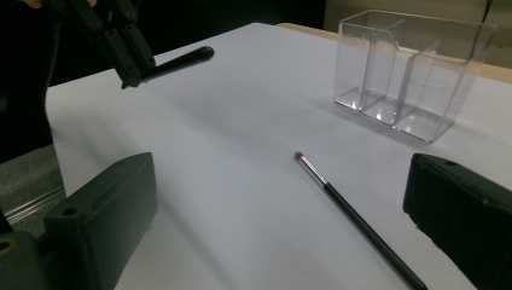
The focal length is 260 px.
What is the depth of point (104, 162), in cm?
29.5
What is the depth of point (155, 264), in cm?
19.5
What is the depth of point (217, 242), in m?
0.20
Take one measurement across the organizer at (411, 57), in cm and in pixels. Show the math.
Real size ≈ 12.1 cm
Opposite edges: (406, 132), (420, 15)
Size in pixels = sqrt((420 - 406)^2 + (132 - 15)^2) = 118 px
